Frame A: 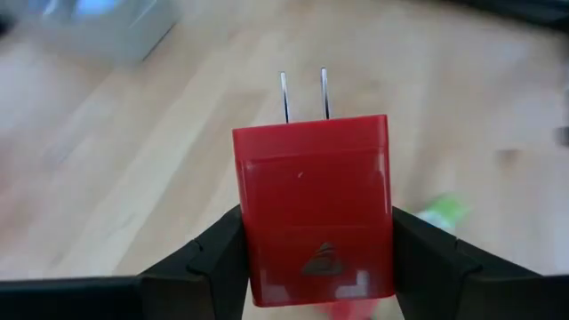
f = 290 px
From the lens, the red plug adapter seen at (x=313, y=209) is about 0.084 meters away.
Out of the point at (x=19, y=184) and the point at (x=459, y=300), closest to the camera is the point at (x=459, y=300).
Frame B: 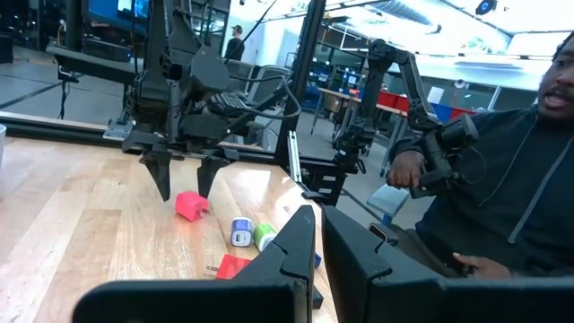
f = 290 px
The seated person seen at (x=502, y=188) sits 0.646 meters from the camera.
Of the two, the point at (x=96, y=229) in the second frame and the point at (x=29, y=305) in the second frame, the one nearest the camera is the point at (x=29, y=305) in the second frame.
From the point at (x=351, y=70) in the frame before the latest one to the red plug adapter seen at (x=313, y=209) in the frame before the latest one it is 0.326 meters.
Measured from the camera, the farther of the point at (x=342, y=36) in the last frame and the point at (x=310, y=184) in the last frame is the point at (x=342, y=36) in the last frame.
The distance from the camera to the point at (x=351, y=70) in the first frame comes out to 0.372 meters.
